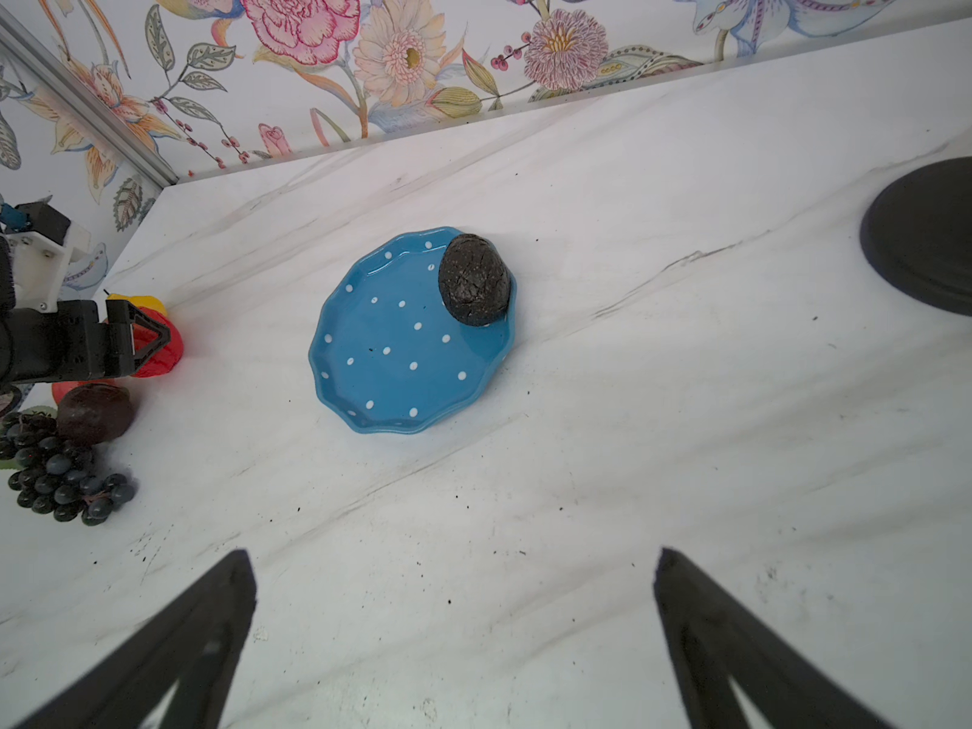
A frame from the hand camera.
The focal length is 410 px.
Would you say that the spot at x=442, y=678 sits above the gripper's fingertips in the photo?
No
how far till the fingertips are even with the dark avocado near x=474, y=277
About 9.2 in
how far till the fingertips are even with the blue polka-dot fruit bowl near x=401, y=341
About 10.6 in
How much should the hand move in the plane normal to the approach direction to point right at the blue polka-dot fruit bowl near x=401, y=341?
1.9 in to the left, then 2.8 in down
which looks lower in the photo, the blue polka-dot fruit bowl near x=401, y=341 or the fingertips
The fingertips
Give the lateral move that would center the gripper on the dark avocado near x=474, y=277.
0.5 in to the right
